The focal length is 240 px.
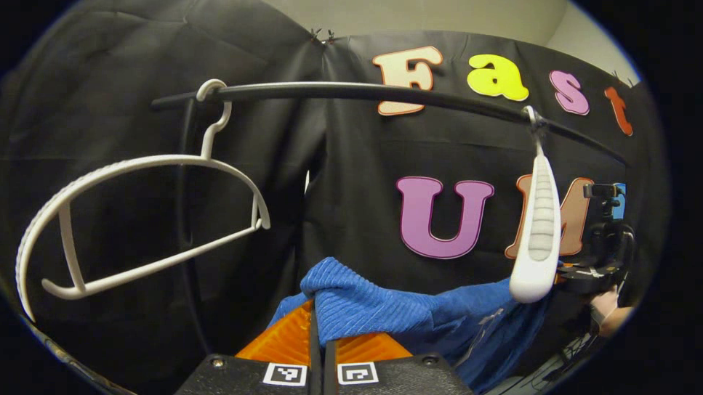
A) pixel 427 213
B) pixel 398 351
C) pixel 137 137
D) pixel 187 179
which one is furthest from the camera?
pixel 427 213

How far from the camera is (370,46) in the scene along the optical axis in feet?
2.736

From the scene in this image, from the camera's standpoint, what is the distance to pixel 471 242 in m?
0.618

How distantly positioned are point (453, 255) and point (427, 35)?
0.980 meters

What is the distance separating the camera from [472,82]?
0.635 metres

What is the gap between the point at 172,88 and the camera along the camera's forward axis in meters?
0.323

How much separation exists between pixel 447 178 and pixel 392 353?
65.7 centimetres

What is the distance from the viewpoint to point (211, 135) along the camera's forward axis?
176 mm

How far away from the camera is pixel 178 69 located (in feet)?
1.059

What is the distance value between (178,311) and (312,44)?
48.42 inches

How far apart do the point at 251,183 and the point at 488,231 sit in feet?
2.080

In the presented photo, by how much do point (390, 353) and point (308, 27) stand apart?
1.314 metres

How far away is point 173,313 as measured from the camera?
0.362 m

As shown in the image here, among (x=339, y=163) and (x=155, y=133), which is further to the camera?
(x=339, y=163)

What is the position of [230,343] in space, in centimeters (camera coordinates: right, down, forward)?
(-35.4, 52.1, 51.3)

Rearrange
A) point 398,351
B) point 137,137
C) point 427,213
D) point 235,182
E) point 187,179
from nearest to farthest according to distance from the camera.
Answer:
point 398,351
point 187,179
point 137,137
point 235,182
point 427,213

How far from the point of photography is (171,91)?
0.324m

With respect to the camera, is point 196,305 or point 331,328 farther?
point 196,305

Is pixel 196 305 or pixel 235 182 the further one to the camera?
pixel 235 182

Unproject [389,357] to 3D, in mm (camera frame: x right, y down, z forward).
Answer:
(18, 74, 73)

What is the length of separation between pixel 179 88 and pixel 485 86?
887mm

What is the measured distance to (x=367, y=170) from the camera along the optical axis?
0.780 metres

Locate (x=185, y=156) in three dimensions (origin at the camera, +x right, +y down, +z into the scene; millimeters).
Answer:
(-129, -37, 146)
